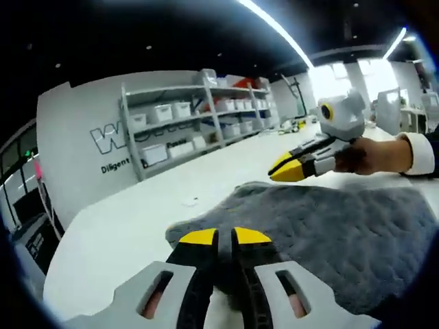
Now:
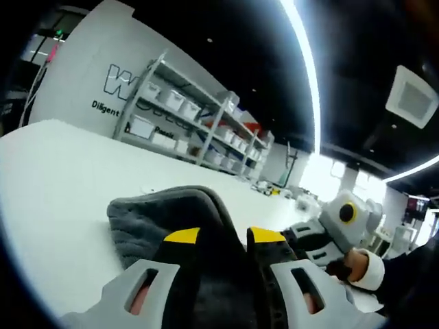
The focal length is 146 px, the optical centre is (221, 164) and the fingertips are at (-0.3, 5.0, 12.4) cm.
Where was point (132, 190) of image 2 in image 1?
[178, 209]
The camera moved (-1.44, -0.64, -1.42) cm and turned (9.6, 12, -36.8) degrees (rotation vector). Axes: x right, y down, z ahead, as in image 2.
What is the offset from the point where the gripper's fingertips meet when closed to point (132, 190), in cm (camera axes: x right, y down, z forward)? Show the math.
In image 1: (178, 209)
Lens distortion: too large to triangulate
Depth ≈ 26.1 cm
Right of the camera ≈ -18.7 cm
Down from the camera ≈ 5.5 cm
Offset = (right, down, depth) - fingertips = (-18.7, 5.5, 26.1) - (-0.3, 5.0, 12.4) = (-18.4, 0.5, 13.7) cm
Would the fingertips close on that exact spot? no
